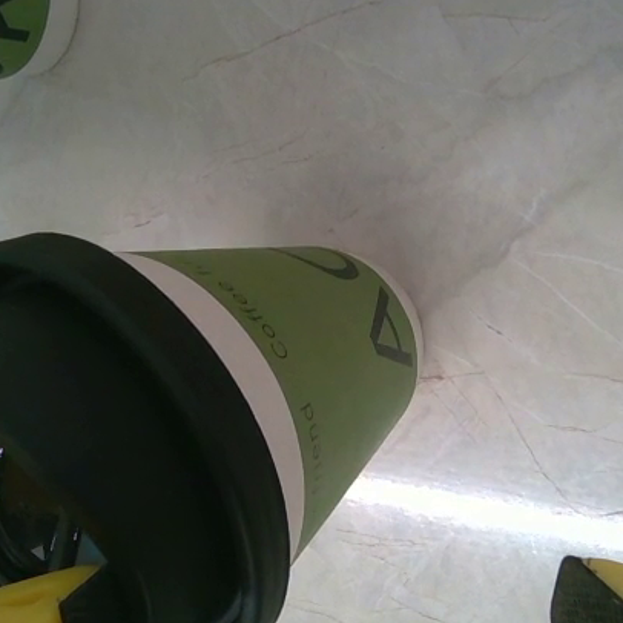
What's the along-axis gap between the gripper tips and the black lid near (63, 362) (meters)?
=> Still 0.009 m.
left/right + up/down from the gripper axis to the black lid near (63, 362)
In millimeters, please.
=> Aligning the claw with the black lid near (63, 362) in the gripper frame takes 39 mm to the left and 35 mm up.
